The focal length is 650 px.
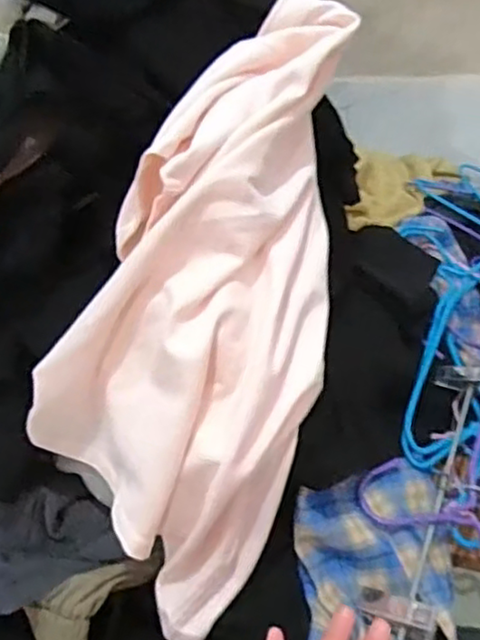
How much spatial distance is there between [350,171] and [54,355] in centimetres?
32.1

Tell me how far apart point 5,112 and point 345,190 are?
30.4 centimetres

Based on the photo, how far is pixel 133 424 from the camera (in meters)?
0.510

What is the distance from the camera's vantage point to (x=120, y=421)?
52.1cm

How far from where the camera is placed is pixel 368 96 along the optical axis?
4.559 ft

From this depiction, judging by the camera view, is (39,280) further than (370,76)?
No

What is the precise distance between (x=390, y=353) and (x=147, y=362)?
0.892 feet

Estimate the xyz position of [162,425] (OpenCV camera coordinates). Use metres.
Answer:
(-0.057, 0.079, 0.495)

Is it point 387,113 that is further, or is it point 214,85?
point 387,113

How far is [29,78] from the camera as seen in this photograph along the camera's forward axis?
1.549ft

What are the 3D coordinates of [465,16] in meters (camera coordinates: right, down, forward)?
(0.442, -0.594, 1.239)

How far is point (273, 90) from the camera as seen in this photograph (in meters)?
0.494

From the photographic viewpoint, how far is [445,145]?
1.354 meters

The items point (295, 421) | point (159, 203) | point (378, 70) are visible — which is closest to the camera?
point (159, 203)

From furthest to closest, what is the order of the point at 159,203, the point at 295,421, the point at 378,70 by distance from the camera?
1. the point at 378,70
2. the point at 295,421
3. the point at 159,203

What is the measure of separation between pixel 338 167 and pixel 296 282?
0.141m

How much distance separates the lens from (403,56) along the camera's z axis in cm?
132.3

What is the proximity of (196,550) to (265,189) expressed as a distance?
287 millimetres

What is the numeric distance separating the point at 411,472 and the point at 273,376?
0.705 ft

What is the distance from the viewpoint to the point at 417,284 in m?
0.686

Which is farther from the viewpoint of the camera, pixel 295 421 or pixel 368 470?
pixel 368 470

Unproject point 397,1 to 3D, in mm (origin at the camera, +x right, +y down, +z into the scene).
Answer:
(318, -645, 1283)

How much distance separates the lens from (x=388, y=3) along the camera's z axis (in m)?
1.291
